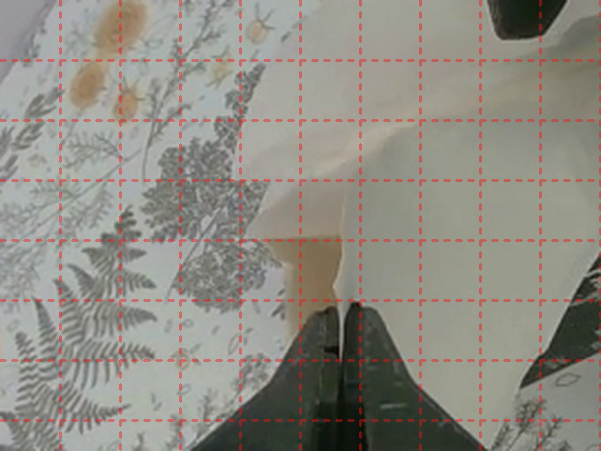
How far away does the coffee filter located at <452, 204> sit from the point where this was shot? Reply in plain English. Roughly 17.0 centimeters from the viewpoint.
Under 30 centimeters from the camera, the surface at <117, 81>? No
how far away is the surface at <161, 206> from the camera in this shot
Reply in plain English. Maybe 48.2 centimeters.
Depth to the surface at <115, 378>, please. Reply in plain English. 46.8 centimeters or so.
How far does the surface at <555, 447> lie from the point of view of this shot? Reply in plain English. The camera is 33.8 centimeters from the surface at <555, 447>.
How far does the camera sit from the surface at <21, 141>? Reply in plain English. It's about 55.9 centimeters away.
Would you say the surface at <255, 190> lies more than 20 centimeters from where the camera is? Yes
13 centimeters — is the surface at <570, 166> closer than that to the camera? No
